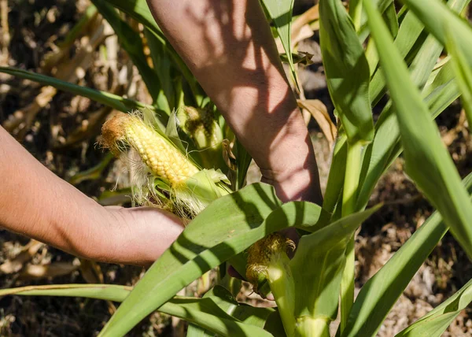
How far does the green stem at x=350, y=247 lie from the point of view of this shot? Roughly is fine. 104 cm
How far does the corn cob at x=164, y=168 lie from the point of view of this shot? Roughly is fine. 110 cm
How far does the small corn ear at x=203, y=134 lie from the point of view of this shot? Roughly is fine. 129 cm
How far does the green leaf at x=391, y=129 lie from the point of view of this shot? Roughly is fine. 100 cm
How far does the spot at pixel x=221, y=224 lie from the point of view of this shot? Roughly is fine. 95 cm
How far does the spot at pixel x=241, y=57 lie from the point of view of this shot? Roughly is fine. 106 cm
